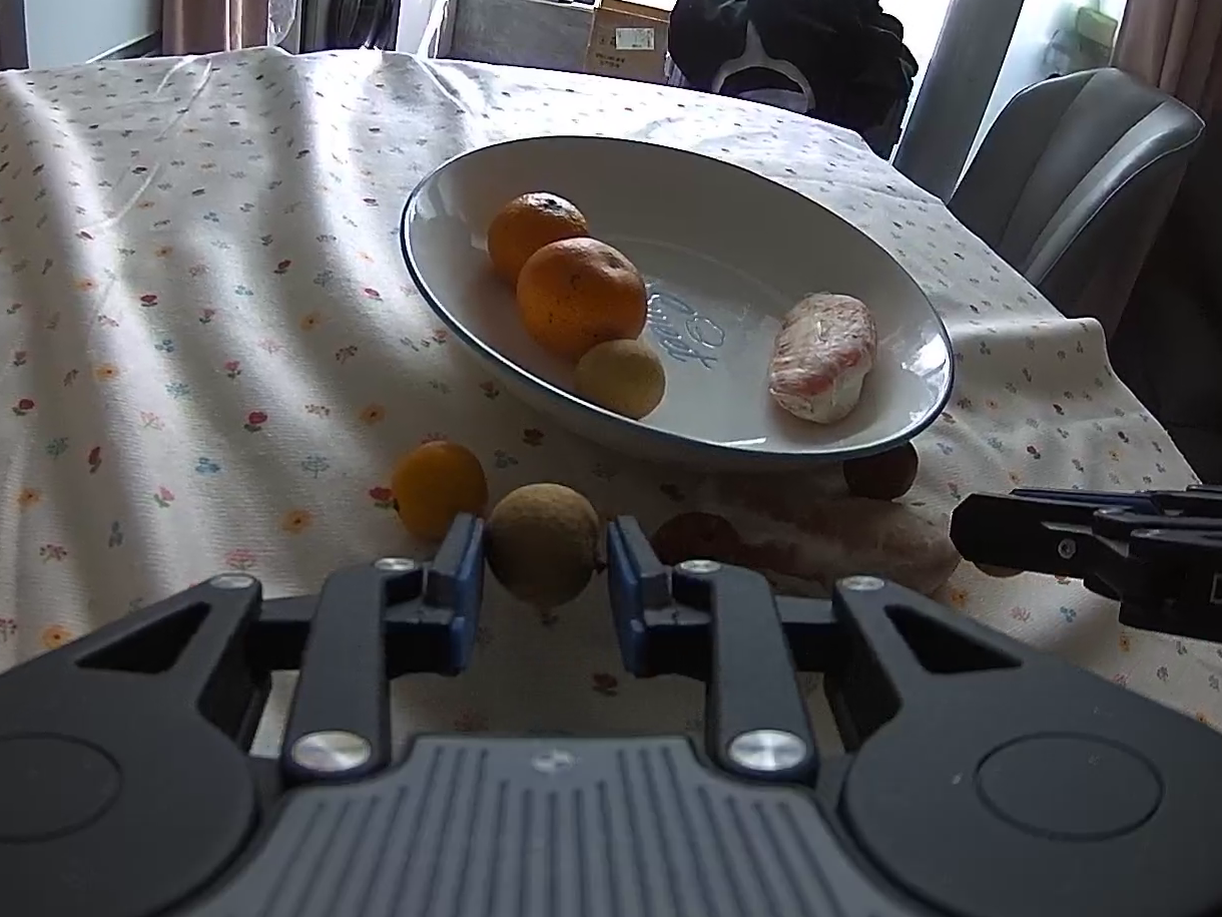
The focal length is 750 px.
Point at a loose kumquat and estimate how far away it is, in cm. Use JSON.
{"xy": [441, 489], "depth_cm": 18.6}
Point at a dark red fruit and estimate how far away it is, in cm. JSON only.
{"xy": [693, 540], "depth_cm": 19.1}
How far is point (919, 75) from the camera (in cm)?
123.7
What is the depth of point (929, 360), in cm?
25.0
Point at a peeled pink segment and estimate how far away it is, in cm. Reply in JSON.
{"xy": [820, 356], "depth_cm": 25.2}
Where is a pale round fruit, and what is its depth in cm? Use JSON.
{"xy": [620, 378], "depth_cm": 22.5}
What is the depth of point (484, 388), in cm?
24.3
